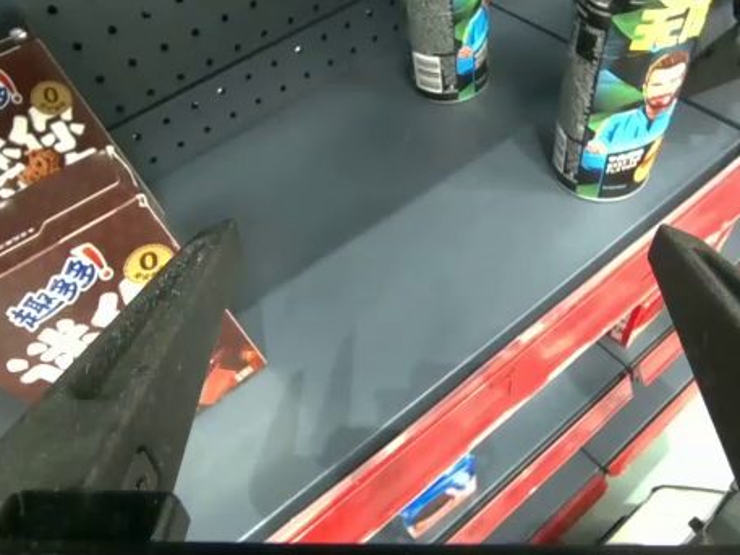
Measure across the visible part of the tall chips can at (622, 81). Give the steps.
Real size ≈ 6.2 cm
Edge pixels: (565, 74), (679, 89)
Size in pixels = √((679 - 565)² + (89 - 74)²) = 115 px
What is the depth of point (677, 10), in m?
0.251
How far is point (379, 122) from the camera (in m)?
0.437
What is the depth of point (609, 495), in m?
1.095
